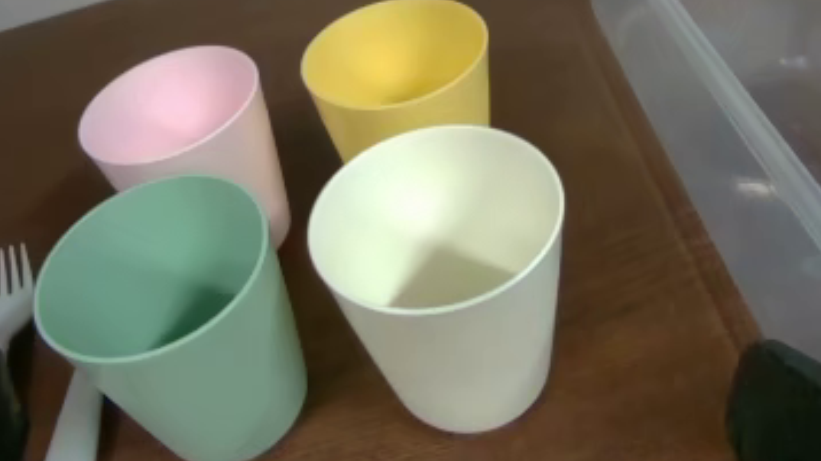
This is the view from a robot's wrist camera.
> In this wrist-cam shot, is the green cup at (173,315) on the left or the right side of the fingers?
left
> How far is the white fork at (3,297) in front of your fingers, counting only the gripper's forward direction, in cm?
20.8
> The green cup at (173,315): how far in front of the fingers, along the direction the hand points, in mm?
159
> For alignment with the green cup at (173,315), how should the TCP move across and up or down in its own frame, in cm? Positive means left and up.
+8.3, -12.6
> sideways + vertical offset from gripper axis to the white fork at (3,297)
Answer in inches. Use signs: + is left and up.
+7.1, -6.2
